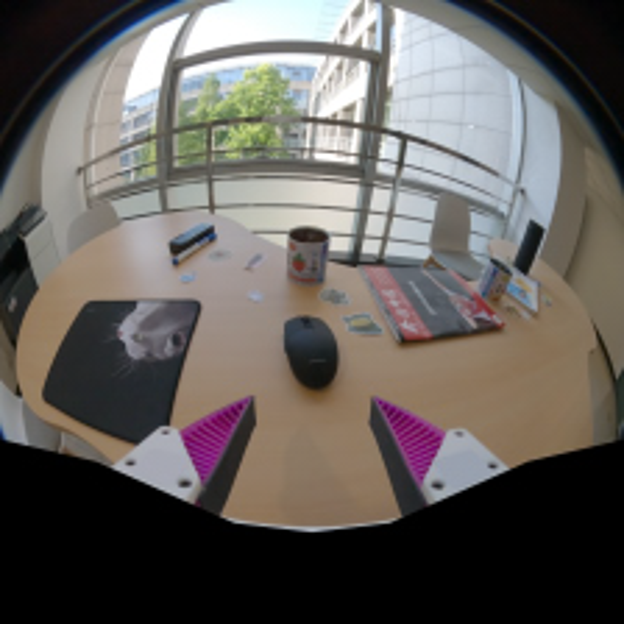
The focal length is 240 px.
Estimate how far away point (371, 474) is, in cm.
20.0
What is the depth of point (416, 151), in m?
1.345
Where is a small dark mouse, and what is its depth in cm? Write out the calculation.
Pixel: (310, 346)
Endpoints: (288, 352), (335, 352)
Apparent size = 335 - 288 = 47 px
Actual size ≈ 5.5 cm
Depth = focal length × actual size / apparent size = 240 × 5.5 / 47 = 28.1 cm
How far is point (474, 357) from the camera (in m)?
0.330
